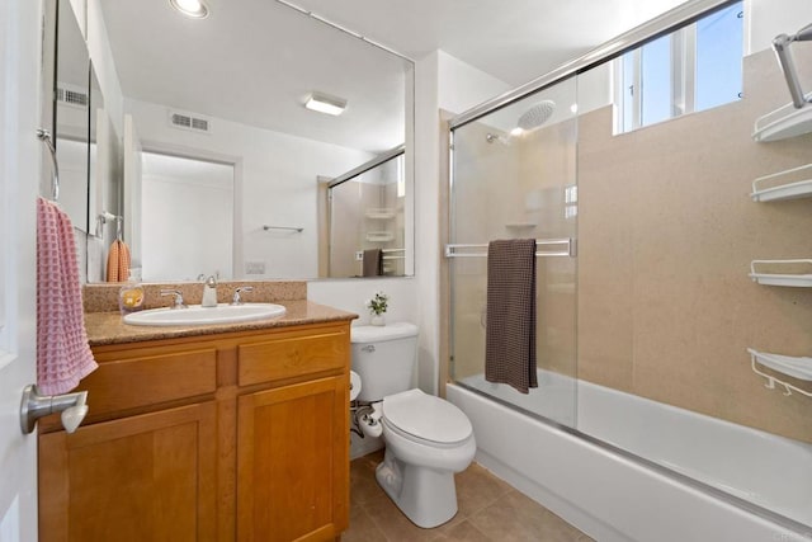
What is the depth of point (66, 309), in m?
0.52
